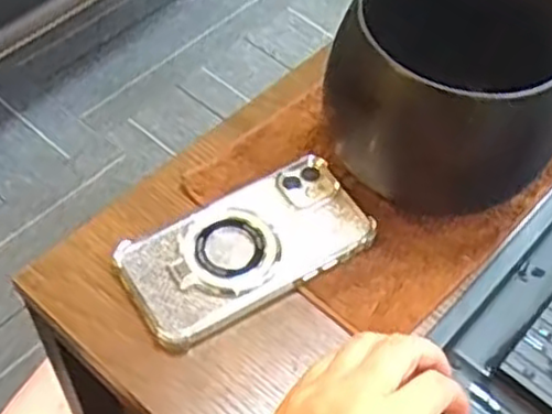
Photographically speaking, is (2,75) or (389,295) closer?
(389,295)

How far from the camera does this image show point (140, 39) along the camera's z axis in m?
1.380

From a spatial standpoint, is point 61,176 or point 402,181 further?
point 61,176

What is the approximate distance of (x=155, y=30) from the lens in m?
1.401

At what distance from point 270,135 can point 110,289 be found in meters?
0.153

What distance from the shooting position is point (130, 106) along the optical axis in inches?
50.91

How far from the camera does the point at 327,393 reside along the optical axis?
37.6cm

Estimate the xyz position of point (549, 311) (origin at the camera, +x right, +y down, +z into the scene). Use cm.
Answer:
(16.9, 6.4, 48.0)

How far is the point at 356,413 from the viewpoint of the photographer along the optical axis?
0.362 m

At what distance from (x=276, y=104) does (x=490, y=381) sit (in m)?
0.240

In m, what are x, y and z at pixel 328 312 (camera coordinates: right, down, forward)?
(0.031, 0.062, 0.465)

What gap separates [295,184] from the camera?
0.504m

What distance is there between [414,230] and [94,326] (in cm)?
20.4

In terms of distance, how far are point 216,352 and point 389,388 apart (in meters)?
0.112

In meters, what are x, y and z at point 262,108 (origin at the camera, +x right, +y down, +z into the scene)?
(-0.009, -0.070, 0.556)

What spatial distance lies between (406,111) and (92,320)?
21.3 cm

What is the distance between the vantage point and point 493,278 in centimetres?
48.0

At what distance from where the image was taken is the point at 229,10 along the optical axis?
1456mm

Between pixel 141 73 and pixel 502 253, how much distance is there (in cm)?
95.8

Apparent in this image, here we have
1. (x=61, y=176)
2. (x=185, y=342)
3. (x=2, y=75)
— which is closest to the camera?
(x=185, y=342)

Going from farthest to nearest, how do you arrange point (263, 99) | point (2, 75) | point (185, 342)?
point (2, 75) → point (263, 99) → point (185, 342)

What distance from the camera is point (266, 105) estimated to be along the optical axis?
559 mm
